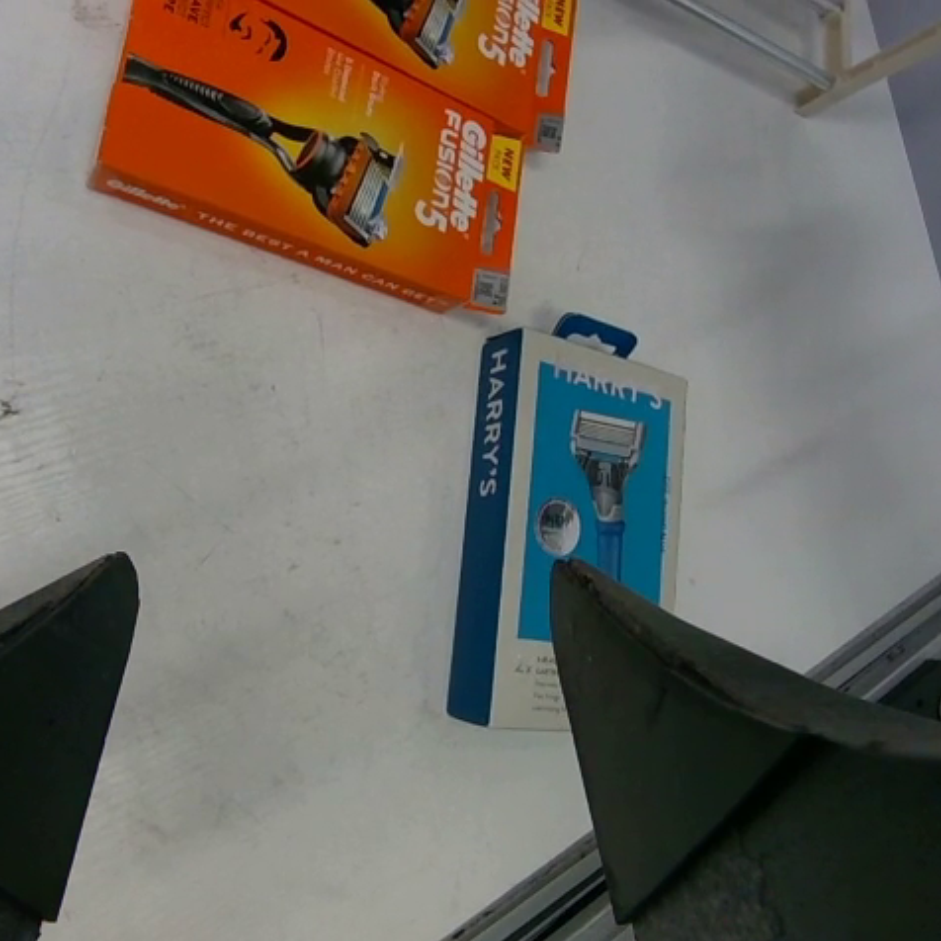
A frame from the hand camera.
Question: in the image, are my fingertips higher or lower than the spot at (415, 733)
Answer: higher

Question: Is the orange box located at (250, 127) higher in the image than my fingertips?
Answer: yes

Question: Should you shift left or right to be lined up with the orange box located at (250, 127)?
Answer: left

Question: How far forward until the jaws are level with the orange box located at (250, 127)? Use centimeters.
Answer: 23.7

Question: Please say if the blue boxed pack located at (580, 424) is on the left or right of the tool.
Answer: right

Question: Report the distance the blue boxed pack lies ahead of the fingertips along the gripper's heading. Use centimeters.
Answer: 18.4

